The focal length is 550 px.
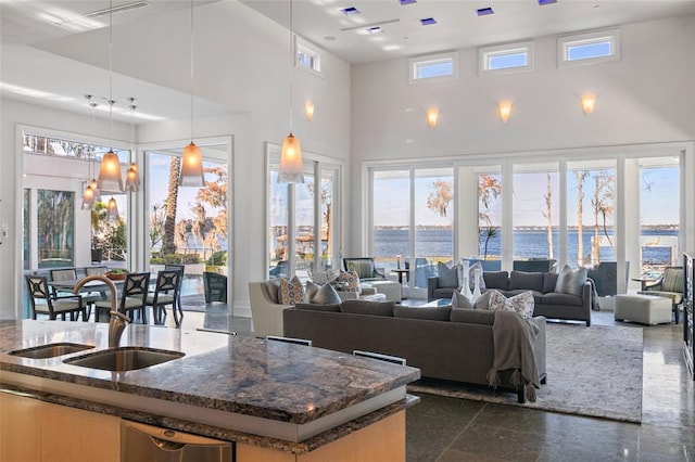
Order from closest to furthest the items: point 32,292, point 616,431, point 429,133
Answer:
point 616,431
point 32,292
point 429,133

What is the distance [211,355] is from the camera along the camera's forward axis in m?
2.54

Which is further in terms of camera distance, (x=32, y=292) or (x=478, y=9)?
(x=478, y=9)

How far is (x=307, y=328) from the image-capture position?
5832mm

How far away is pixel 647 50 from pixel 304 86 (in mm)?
6143

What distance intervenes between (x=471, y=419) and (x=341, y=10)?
280 inches

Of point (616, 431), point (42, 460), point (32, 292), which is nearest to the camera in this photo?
point (42, 460)

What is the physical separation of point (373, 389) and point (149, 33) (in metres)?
7.00

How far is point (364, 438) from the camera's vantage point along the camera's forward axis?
6.74 feet

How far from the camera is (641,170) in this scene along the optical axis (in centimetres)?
1002

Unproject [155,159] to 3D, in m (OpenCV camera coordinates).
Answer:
(-3.66, -1.36, 10.60)

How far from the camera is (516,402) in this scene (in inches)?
188

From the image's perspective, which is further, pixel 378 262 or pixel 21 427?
pixel 378 262

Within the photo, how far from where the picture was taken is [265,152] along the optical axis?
955 centimetres

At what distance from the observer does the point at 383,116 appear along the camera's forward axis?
12000 mm

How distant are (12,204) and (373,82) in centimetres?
731

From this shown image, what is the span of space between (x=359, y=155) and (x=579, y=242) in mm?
4869

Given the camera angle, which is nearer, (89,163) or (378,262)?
(89,163)

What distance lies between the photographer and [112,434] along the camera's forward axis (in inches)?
83.8

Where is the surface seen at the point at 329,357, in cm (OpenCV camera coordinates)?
(-8, 57, 252)

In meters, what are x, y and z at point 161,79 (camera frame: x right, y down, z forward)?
(-2.57, -2.09, 7.66)

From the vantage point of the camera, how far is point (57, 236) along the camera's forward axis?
9.20m

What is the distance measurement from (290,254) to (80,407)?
822 centimetres
